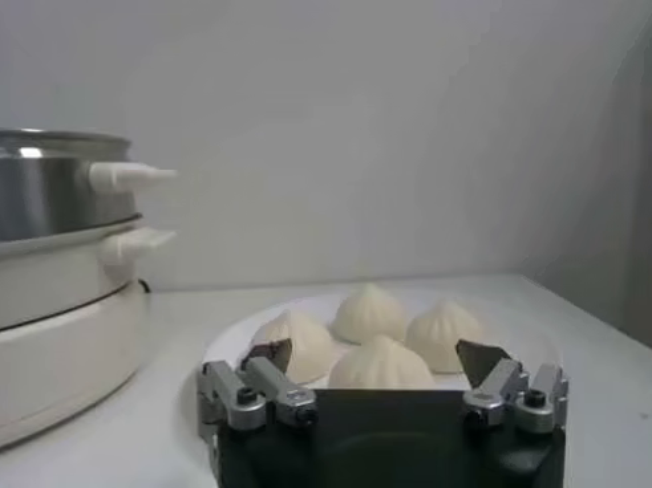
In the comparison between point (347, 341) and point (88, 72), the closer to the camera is point (347, 341).
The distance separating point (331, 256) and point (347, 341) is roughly 25.4 centimetres.
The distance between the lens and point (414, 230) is 68.2 centimetres.
